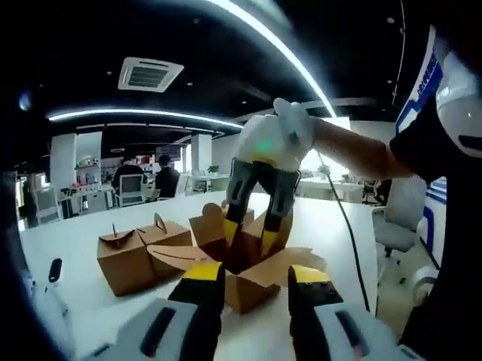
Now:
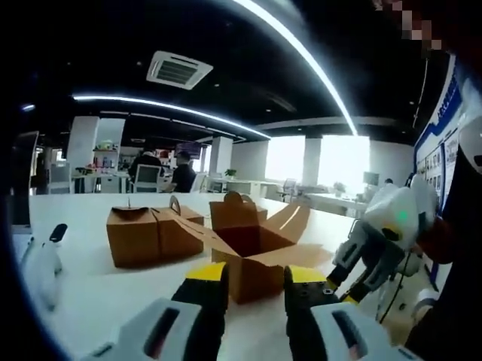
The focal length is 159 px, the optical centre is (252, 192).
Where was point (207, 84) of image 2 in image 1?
[179, 84]
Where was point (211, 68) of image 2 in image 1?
[182, 67]
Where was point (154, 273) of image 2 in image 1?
[152, 295]
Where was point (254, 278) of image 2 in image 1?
[247, 290]
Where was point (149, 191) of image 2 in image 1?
[135, 201]
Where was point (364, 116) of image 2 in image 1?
[341, 98]
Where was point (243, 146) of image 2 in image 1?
[222, 140]
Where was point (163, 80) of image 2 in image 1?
[135, 87]
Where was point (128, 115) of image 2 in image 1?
[104, 126]
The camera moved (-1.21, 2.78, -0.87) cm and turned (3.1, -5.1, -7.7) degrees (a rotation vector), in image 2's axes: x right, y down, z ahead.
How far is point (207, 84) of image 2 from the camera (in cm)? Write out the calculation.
Match in image 1: (179, 84)
Lens distortion: too large to triangulate
Depth by eye: about 249.9 cm
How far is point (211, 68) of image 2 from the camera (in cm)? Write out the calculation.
Match in image 1: (182, 67)
Lens distortion: too large to triangulate
Depth by eye: about 170.1 cm
